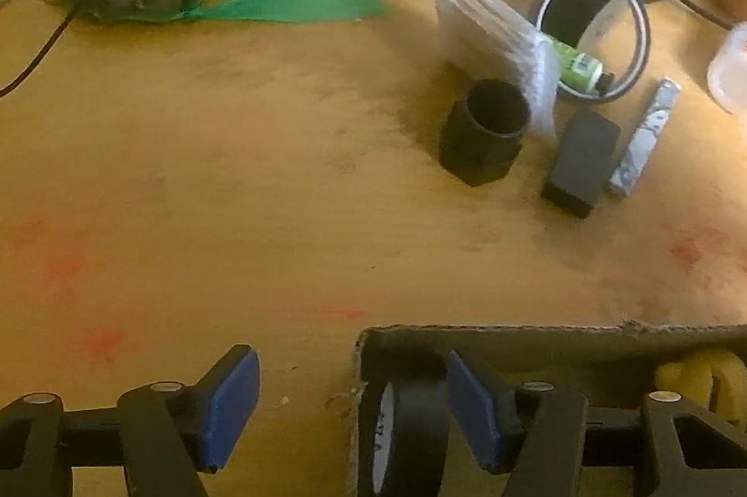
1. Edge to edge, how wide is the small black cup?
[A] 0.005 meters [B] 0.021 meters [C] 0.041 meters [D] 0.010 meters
C
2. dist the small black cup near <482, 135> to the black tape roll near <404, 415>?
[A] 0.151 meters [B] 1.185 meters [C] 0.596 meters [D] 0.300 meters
A
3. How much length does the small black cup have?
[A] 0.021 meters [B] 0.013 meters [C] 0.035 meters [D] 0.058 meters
D
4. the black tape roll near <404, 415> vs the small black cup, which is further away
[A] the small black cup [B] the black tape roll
A
